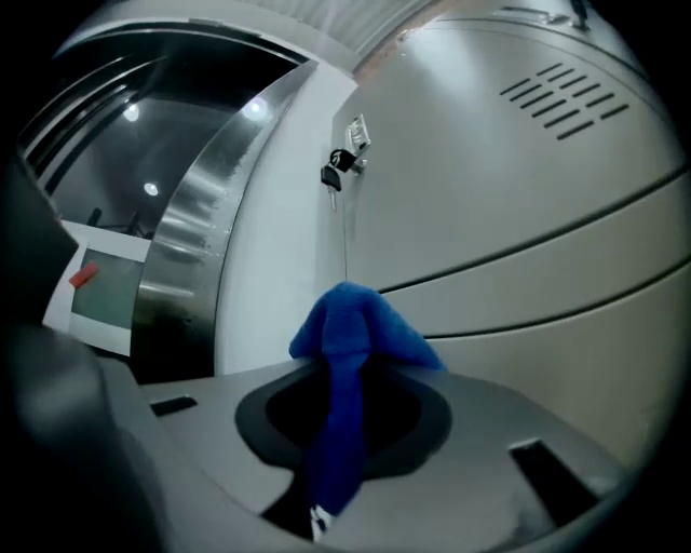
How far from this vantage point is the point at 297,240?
19.5 cm

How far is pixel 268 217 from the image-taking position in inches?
7.15

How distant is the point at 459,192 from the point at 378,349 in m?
0.098

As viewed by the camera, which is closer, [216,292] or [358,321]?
[358,321]

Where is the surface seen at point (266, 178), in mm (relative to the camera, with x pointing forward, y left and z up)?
(193, 111, 132)

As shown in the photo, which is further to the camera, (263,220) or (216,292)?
(263,220)

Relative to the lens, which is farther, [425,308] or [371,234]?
[371,234]

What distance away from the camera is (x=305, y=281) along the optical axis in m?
0.185

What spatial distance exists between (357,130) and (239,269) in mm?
220

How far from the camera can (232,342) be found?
12.8cm

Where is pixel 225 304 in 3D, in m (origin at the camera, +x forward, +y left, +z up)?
(0.132, 0.114, -0.028)

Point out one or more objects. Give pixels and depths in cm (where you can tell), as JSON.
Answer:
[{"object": "door", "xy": [519, 194]}, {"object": "cloth", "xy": [351, 335], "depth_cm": 8.8}]

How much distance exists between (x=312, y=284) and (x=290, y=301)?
3.3cm

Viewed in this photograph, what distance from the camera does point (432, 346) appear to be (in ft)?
0.241

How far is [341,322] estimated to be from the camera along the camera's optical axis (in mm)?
89

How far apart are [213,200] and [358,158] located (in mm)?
166

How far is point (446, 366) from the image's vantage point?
68mm

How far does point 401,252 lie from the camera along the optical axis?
10.0 centimetres
